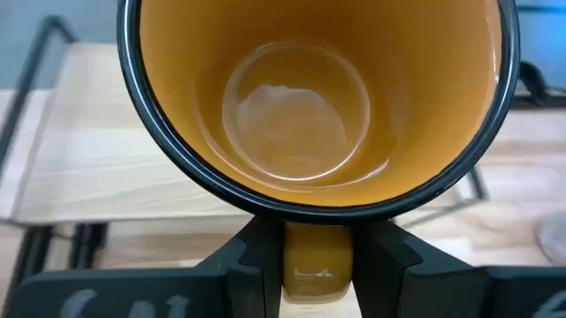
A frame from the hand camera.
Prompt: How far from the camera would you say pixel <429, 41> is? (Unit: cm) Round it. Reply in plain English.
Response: The depth of pixel <429, 41> is 10 cm.

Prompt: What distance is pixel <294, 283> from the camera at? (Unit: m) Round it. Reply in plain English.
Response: The range from the camera to pixel <294, 283> is 0.09 m.

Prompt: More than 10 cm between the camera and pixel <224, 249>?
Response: Nope.

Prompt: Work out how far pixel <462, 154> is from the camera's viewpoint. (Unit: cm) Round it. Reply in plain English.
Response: The depth of pixel <462, 154> is 8 cm.

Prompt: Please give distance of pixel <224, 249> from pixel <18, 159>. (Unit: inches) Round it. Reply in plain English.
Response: distance from pixel <224, 249> to pixel <18, 159> is roughly 12 in

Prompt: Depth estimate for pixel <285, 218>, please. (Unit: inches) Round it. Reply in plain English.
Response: The distance between the lens and pixel <285, 218> is 3 in.

